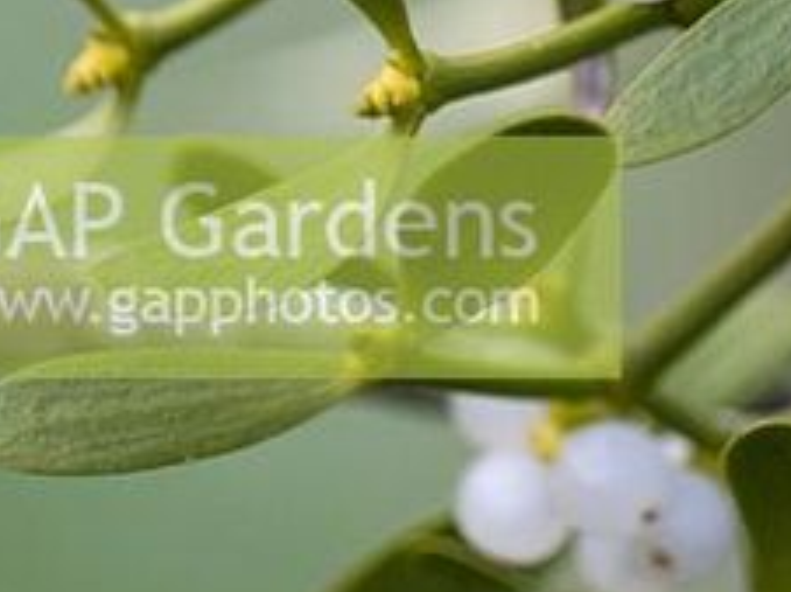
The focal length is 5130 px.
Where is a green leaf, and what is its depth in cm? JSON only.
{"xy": [127, 415], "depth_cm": 49.7}
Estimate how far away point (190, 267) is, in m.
0.48
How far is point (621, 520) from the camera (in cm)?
56.2
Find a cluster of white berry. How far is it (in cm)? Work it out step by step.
Location: (589, 499)
Endpoints: (453, 422), (729, 551)
Size in the image = √((729 − 453)² + (551 − 422)²) = 305 px
Actual size ≈ 3.4 cm
Distance = focal length × actual size / size in the image = 5130 × 3.4 / 305 = 57.2 cm
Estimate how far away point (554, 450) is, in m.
0.56
